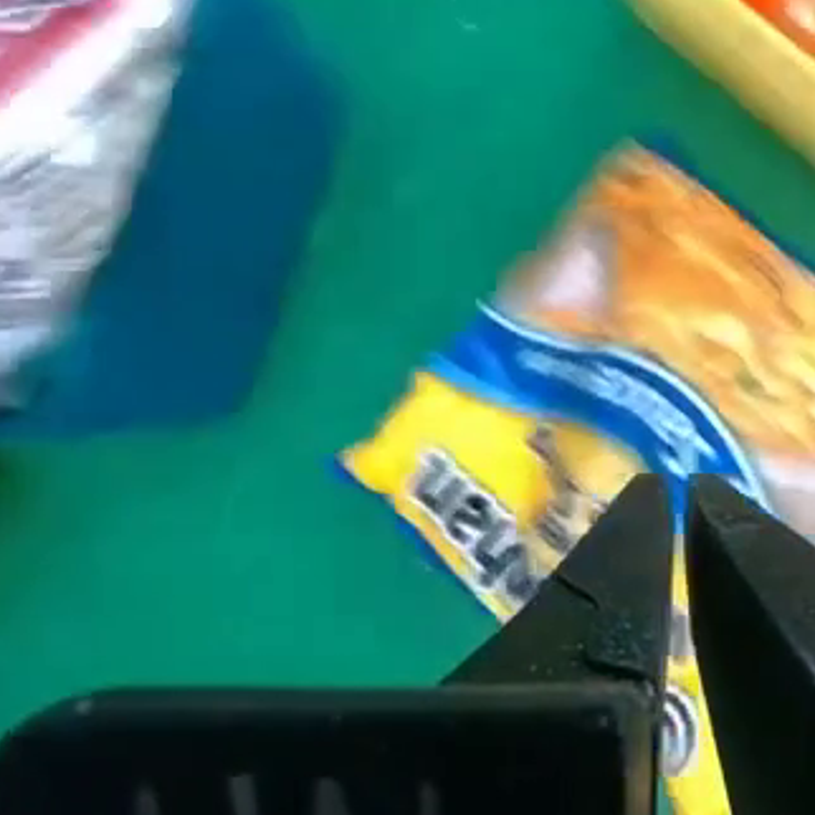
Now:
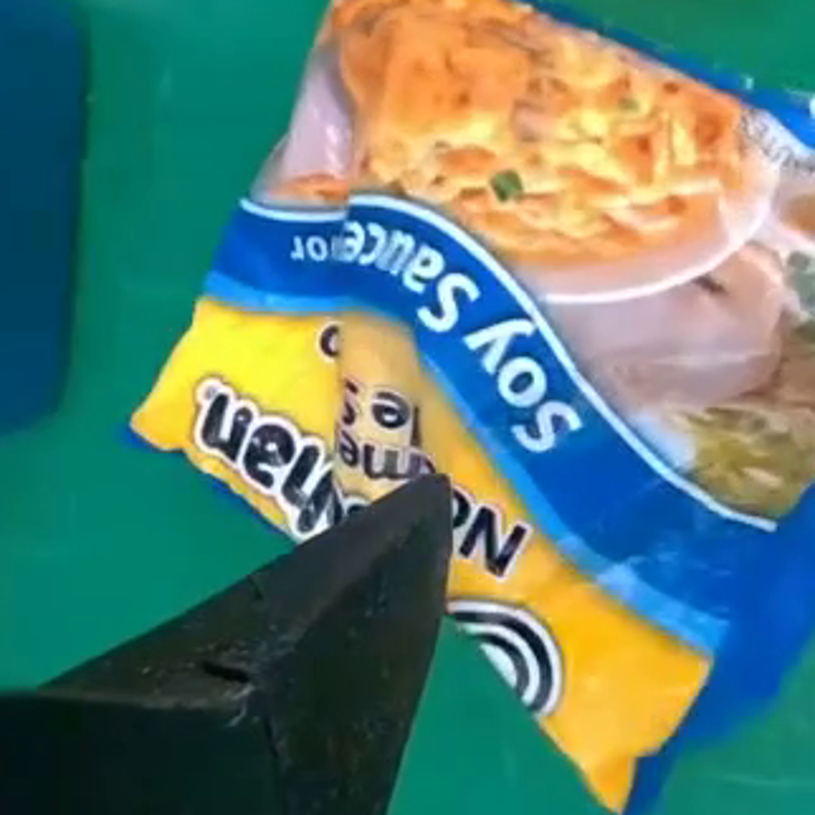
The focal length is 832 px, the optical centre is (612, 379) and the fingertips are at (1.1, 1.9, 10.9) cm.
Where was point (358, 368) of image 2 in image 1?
[584, 476]
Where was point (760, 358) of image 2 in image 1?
out of view
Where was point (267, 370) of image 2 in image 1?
[481, 450]
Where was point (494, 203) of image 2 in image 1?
[737, 392]
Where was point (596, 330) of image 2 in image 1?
[796, 506]
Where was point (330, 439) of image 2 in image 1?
[524, 518]
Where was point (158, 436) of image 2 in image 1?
[368, 477]
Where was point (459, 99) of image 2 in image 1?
[718, 305]
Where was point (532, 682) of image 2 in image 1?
[678, 752]
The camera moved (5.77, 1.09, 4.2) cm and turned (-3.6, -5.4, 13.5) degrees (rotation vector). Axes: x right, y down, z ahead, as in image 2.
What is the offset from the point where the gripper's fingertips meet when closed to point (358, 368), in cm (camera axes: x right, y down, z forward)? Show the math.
In image 1: (584, 476)
Lens distortion: small
Without the rotation = (584, 476) rotated by (3.6, 5.4, -13.5) degrees = (679, 419)
Shift in x = 679 - 358 = 321 px
Pixels from centre = 679 - 612 = 67 px
Depth = (focal length * move right - pixels from centre * move ahead) / shift = (832 * 5.77 - 67 * 4.2) / 321 = (4800.64 - 281.4) / 321 = 4519.24 / 321 = 14.1 cm
Right of the camera = (x - centre x) * depth / focal length = (358 - 612) * 14.1 / 832 = -4.3 cm
Down from the camera = (y - centre y) * depth / focal length = (368 - 379) * 14.1 / 832 = -0.2 cm
Offset = (right, down, depth) - fingertips = (-4.3, -0.2, 14.1) - (1.1, 1.9, 10.9) = (-5.4, -2.1, 3.2) cm
Between the fingers? no
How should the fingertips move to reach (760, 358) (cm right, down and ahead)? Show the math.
In image 1: out of view, so can't triangulate
Estimated depth ≈ 11.6 cm
Right of the camera = (x - centre x) * depth / focal length = (760 - 612) * 11.6 / 832 = 2.1 cm
Down from the camera = (y - centre y) * depth / focal length = (358 - 379) * 11.6 / 832 = -0.3 cm
Offset = (right, down, depth) - fingertips = (2.1, -0.3, 11.6) - (1.1, 1.9, 10.9) = (1.0, -2.2, 0.7) cm
Between the fingers? maybe
